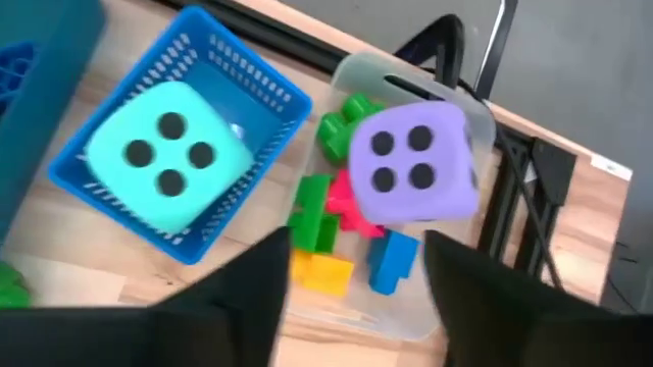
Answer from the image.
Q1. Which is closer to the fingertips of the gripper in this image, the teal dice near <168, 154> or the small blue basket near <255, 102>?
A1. the teal dice

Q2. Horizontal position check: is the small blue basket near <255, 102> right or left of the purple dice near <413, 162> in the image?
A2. left

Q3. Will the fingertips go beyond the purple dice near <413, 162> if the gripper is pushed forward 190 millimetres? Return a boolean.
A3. true

